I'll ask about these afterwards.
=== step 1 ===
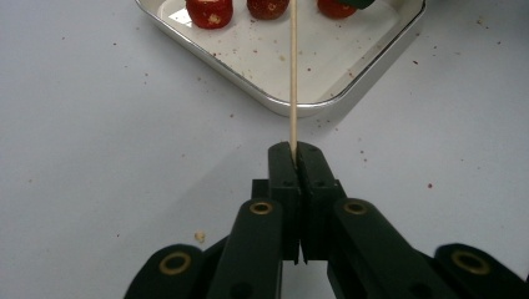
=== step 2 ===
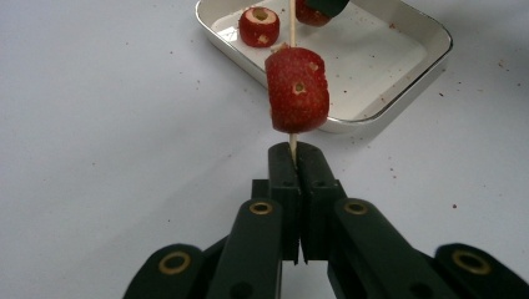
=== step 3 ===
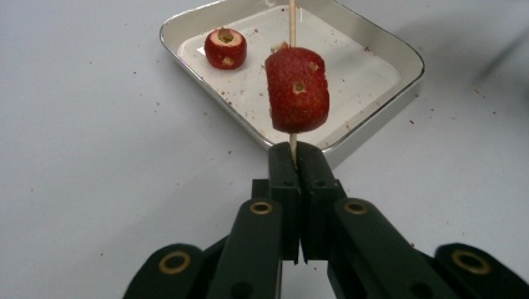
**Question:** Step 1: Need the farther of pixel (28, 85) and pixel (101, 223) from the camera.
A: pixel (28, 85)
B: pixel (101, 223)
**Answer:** A: pixel (28, 85)

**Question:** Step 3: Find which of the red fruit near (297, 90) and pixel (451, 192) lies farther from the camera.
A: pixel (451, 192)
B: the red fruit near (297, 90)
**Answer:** A: pixel (451, 192)

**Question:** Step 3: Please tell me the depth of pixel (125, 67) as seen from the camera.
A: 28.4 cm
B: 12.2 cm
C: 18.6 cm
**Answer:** C: 18.6 cm

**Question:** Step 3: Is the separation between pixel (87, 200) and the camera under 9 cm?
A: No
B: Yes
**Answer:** A: No

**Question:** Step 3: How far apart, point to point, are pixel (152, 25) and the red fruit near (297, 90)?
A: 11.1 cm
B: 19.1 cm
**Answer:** B: 19.1 cm

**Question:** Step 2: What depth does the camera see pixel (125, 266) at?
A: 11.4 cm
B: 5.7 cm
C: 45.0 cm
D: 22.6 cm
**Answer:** A: 11.4 cm

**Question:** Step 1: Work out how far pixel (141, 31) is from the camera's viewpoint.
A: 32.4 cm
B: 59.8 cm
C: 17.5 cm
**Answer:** C: 17.5 cm

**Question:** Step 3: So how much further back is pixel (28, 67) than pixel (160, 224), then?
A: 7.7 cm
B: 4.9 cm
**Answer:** B: 4.9 cm

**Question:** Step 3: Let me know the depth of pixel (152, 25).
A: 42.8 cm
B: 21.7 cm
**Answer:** B: 21.7 cm

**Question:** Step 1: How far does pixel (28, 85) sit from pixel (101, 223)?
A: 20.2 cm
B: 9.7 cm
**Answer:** B: 9.7 cm

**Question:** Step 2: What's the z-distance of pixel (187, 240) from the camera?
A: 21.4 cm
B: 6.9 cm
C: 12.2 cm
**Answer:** C: 12.2 cm

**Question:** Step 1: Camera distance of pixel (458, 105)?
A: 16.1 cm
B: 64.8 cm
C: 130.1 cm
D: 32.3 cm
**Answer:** A: 16.1 cm

